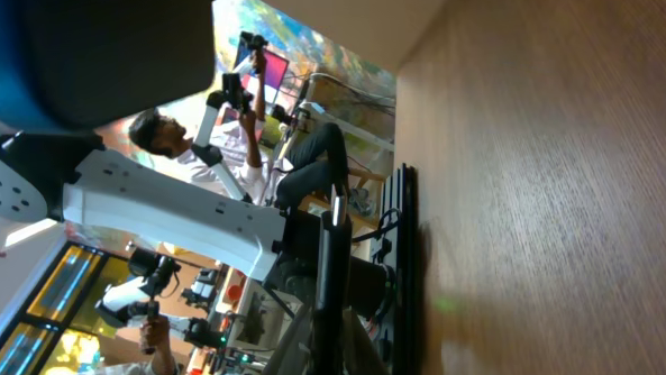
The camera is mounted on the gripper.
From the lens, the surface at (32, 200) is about 11.9 inches away.
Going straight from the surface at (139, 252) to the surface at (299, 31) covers 75.2 inches.
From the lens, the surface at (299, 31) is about 95.4 inches away.
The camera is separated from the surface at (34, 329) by 140.8 inches.
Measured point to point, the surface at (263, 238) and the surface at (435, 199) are 8.7 inches apart.
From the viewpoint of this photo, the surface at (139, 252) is 38.4 inches away.
